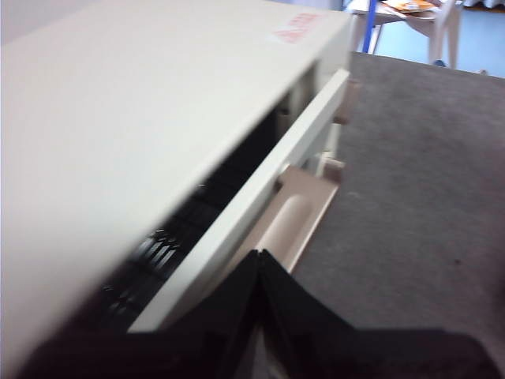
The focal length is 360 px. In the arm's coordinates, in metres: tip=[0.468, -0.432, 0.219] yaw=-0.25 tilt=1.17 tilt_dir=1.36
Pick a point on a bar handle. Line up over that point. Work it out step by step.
Bar handle: at (304, 214)
Where the gripper would land: (261, 276)
Error right in the picture ≈ 0.018 m
Error up in the picture ≈ 0.032 m
Picture right, in the arm's axes = (cos(yaw), sin(yaw)) = (cos(-0.25), sin(-0.25)) = (0.969, -0.247)
Picture up, in the arm's axes = (-sin(yaw), cos(yaw)) = (0.247, 0.969)
Move = error right * picture right + error up * picture up = 0.018 * (0.969, -0.247) + 0.032 * (0.247, 0.969) = (0.025, 0.027) m
Goal = tip + move = (0.468, -0.432) + (0.025, 0.027) = (0.493, -0.405) m
Distance to move = sqrt(0.025^2 + 0.027^2) = 0.037 m
Lined up before moving (within 0.02 m)? 0.037 >= 0.02, so no
